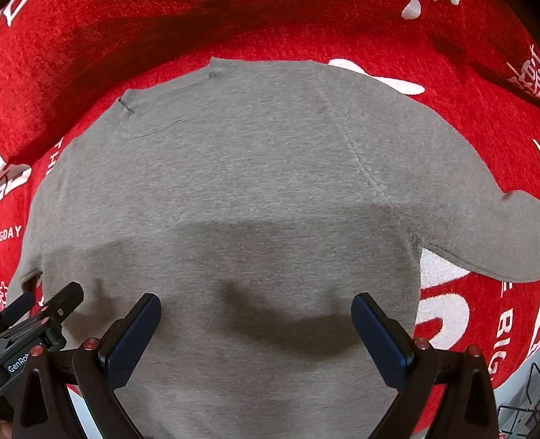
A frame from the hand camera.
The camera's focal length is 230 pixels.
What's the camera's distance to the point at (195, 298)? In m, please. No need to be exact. 0.16
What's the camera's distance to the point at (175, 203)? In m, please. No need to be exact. 0.17
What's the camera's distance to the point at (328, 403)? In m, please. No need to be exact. 0.13
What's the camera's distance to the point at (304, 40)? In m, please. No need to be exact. 0.19
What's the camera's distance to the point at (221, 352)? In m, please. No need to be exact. 0.15
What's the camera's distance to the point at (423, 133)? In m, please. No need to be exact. 0.16
